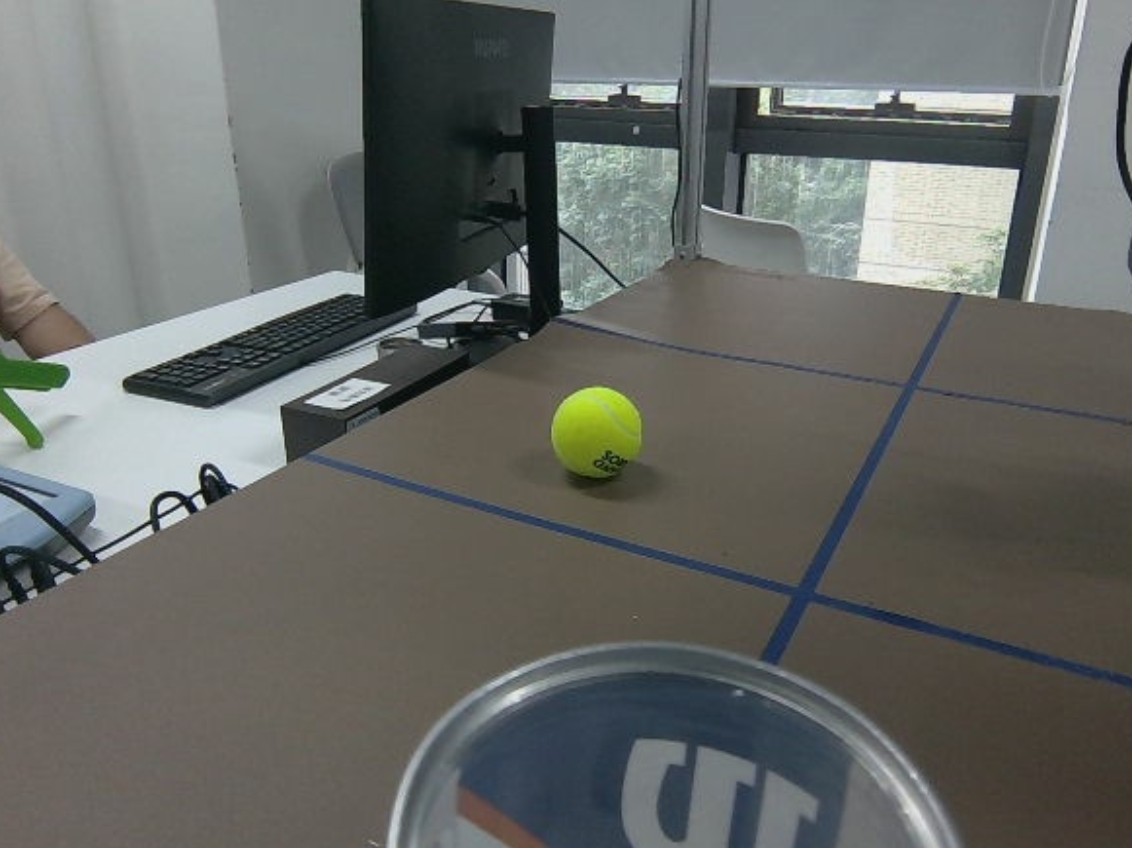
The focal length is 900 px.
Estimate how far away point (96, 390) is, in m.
1.106
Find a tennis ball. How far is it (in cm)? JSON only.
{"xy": [599, 425], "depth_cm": 66.0}
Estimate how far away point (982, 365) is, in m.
0.933
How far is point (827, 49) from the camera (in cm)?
227.3
